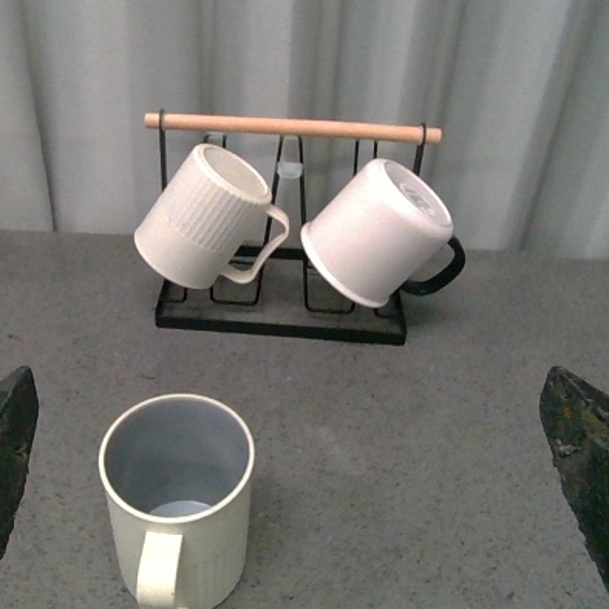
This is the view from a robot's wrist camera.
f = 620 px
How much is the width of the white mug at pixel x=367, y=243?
roughly 4.3in
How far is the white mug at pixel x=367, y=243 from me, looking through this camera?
roughly 18.3in
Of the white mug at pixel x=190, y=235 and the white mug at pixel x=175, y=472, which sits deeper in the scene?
the white mug at pixel x=190, y=235
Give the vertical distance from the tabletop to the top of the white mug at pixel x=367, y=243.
roughly 6.3in
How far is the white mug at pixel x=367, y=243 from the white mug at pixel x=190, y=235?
roughly 5.3in
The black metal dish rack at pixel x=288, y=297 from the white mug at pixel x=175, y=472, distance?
roughly 9.7in
